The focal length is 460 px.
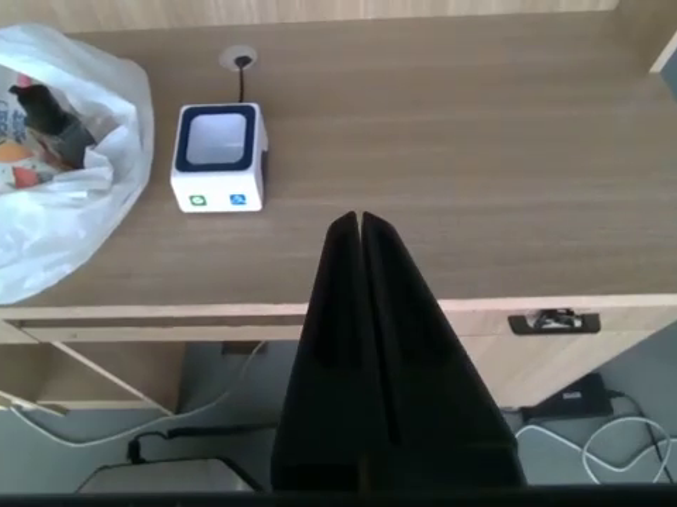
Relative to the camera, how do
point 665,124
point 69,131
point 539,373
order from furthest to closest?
point 539,373 > point 665,124 > point 69,131

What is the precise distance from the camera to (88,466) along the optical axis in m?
1.03

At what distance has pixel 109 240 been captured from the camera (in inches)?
20.18

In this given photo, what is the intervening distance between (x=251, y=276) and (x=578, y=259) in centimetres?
34.7

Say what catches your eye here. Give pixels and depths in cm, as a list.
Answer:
- shopping bag (16, 155): 49.9 cm
- drawer latch (550, 323): 54.5 cm
- scanner (217, 159): 49.8 cm

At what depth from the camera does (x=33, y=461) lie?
40.98 inches

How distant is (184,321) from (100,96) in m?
0.27

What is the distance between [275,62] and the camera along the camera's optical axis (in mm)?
670

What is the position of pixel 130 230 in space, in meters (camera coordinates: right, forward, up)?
(-0.238, 0.520, 0.027)

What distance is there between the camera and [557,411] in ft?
3.57

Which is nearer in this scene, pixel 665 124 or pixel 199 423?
pixel 665 124

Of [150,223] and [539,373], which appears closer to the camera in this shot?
[150,223]

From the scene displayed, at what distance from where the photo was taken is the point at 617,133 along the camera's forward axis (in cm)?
59.7

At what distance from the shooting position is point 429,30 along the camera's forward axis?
0.70m

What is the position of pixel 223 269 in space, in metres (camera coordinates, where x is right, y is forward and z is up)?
(-0.123, 0.492, -0.017)

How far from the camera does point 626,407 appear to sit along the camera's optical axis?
1.13 metres

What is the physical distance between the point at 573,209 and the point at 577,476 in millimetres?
810

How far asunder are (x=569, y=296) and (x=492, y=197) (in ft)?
0.45
